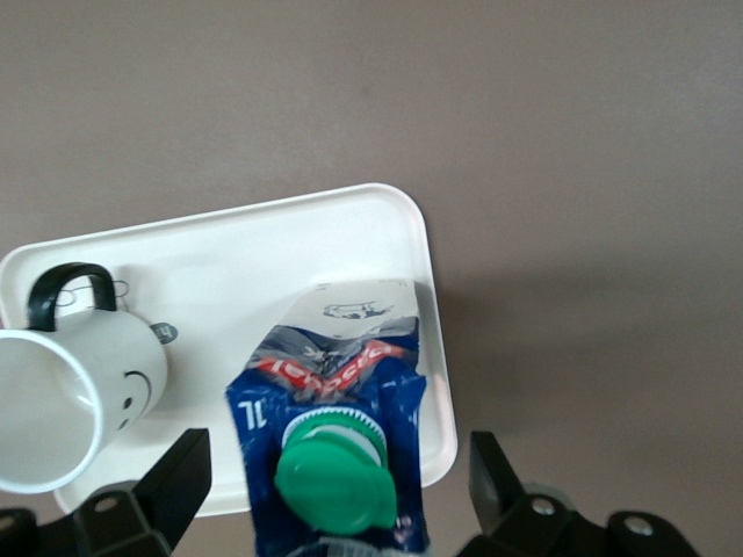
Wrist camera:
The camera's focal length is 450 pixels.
**Question:** How far away is the milk @ (337, 453) from the hand's fingertips? In centimetres, please.
**Answer:** 4.6

